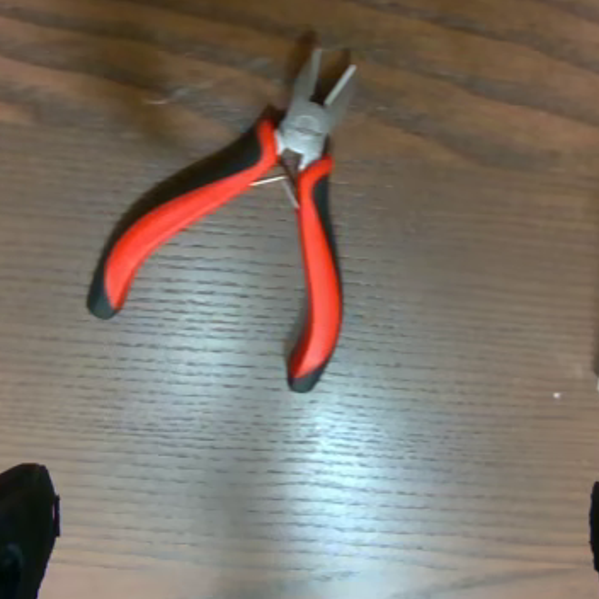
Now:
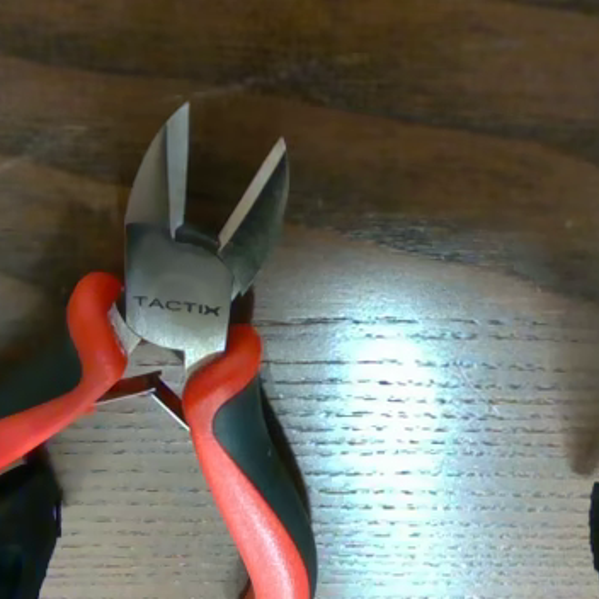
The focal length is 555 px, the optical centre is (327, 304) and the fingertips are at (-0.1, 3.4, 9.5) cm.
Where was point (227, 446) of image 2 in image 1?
[313, 204]
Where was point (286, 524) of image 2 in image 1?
[332, 267]
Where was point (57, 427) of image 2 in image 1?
[237, 191]
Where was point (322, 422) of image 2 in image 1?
[351, 224]
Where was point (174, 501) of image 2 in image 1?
[268, 272]
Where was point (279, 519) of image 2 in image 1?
[330, 262]
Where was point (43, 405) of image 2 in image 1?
[237, 175]
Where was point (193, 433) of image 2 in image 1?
[298, 201]
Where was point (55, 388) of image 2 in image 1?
[244, 166]
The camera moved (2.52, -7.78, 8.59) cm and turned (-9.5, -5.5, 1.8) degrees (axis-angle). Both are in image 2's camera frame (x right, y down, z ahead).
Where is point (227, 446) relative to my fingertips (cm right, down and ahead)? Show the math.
Match in image 1: (313, 204)
Lens distortion: small
Corrected for the turn = (313, 204) rotated by (9.5, 5.5, -1.8) degrees = (362, 104)
Shift in y = 104 - 446 = -342 px
Pixels from centre = 104 - 304 = -200 px
Depth = (focal length · move down - pixels from centre · move ahead) / shift = (555 · (-7.78) - (-200) · 8.59) / (-342) = (-4317.9 - (-1718)) / (-342) = -2599.9 / (-342) = 7.6 cm
Right of the camera = (x - centre x) · depth / focal length = (227 - 327) · 7.6 / 555 = -1.4 cm
Down from the camera = (y - centre y) · depth / focal length = (446 - 304) · 7.6 / 555 = 1.9 cm
From the fingertips = (right, down, depth) - fingertips = (-1.4, 1.9, 7.6) - (-0.1, 3.4, 9.5) = (-1.3, -1.5, -1.9) cm
Would closing now pinch that exact spot? no
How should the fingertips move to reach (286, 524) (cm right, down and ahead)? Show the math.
Match in image 1: (332, 267)
Lens distortion: small
Corrected for the turn = (332, 267) rotated by (9.5, 5.5, -1.8) degrees = (384, 171)
Shift in y = 171 - 524 = -353 px
Pixels from centre = 171 - 304 = -133 px
Depth = (focal length · move down - pixels from centre · move ahead) / shift = (555 · (-7.78) - (-133) · 8.59) / (-353) = (-4317.9 - (-1142.47)) / (-353) = -3175.43 / (-353) = 9.0 cm
Right of the camera = (x - centre x) · depth / focal length = (286 - 327) · 9.0 / 555 = -0.7 cm
Down from the camera = (y - centre y) · depth / focal length = (524 - 304) · 9.0 / 555 = 3.6 cm
From the fingertips = (right, down, depth) - fingertips = (-0.7, 3.6, 9.0) - (-0.1, 3.4, 9.5) = (-0.6, 0.2, -0.5) cm
Would closing now pinch that exact spot? yes
